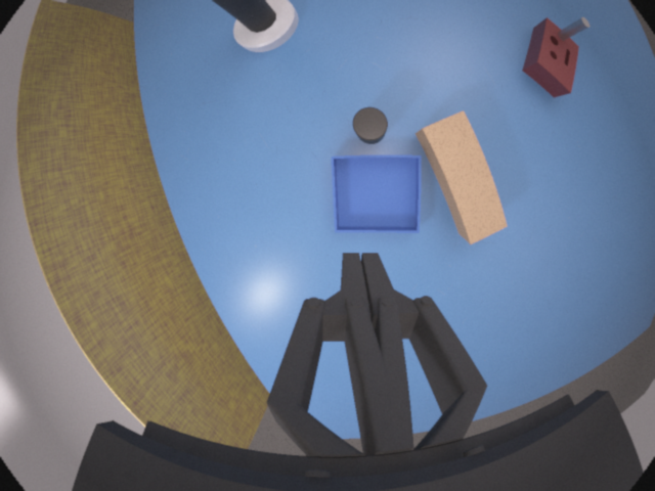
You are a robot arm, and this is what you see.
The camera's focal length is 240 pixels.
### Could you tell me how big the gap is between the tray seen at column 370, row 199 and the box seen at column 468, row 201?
~0.4 in

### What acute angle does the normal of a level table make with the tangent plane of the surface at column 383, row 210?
~90 degrees

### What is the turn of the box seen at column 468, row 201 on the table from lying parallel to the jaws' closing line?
~60 degrees

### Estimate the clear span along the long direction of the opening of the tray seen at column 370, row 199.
~3.8 in

